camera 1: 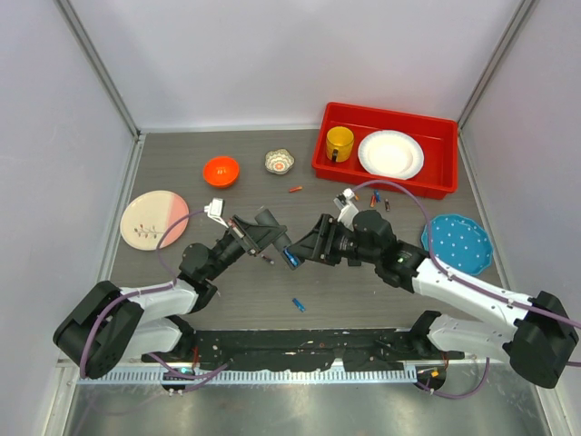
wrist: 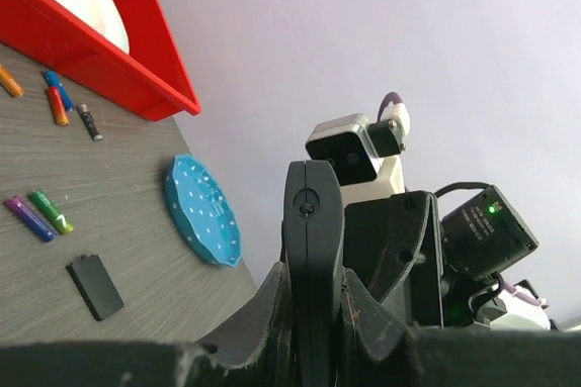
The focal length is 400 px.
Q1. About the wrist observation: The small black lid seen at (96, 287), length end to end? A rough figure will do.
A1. 0.06 m

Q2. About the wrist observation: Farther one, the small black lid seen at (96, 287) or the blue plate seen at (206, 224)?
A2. the blue plate

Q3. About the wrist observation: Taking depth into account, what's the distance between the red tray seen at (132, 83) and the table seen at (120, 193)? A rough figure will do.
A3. 0.14 m

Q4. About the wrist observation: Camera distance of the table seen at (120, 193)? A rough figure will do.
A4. 0.46 m

